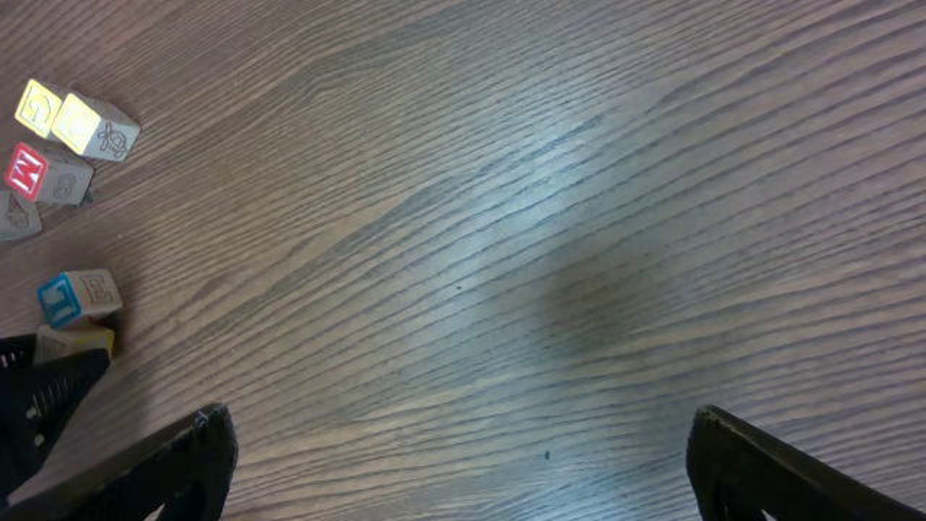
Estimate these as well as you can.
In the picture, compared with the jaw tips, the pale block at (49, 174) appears higher.
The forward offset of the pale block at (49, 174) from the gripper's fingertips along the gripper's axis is 23.3 cm.
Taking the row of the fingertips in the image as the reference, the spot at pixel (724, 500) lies below it.
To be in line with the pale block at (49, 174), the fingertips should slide 27.6 cm to the left.
